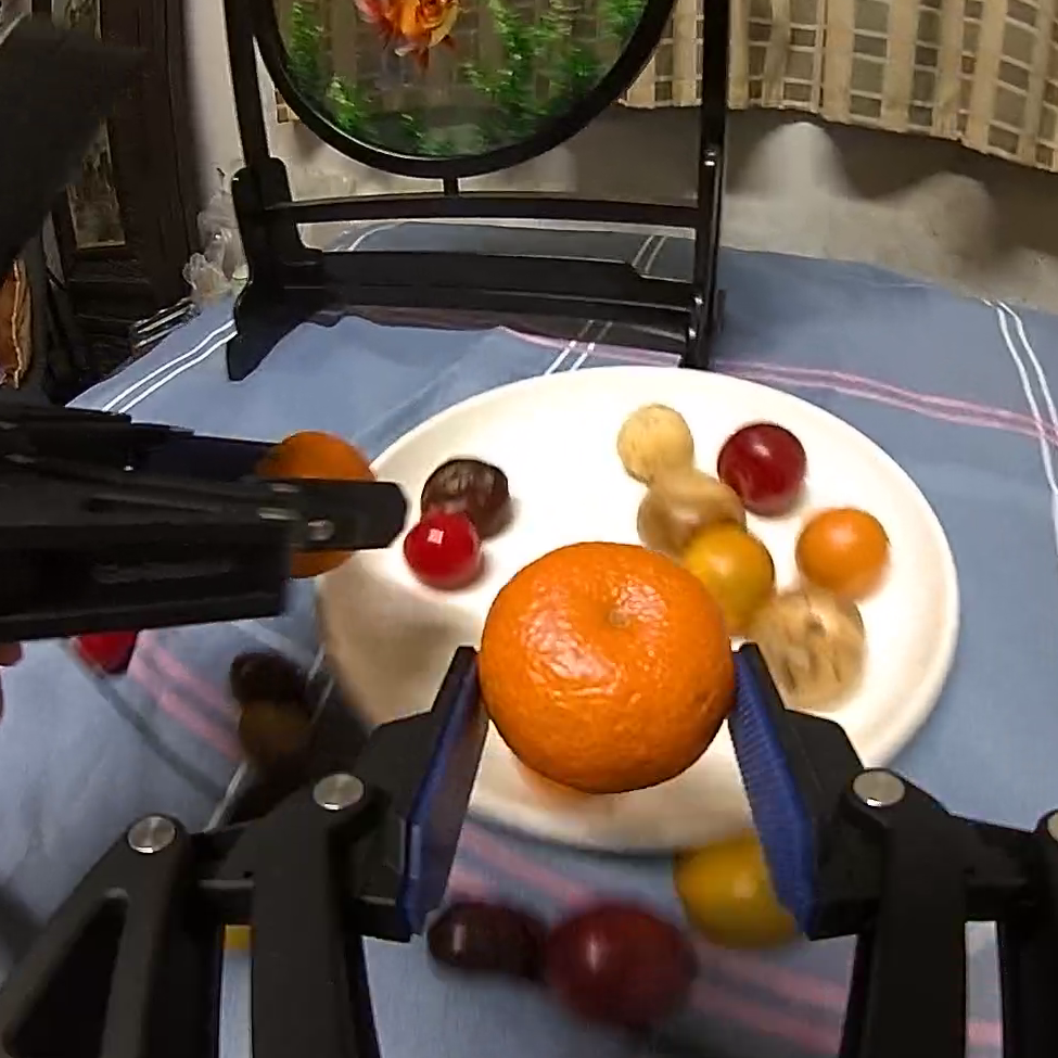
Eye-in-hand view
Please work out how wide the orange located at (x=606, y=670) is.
Approx. 1.6 in

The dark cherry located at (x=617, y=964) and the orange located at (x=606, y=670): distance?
Approx. 3.9 in

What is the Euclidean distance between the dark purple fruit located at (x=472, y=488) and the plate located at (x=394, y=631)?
Approx. 2.9 in

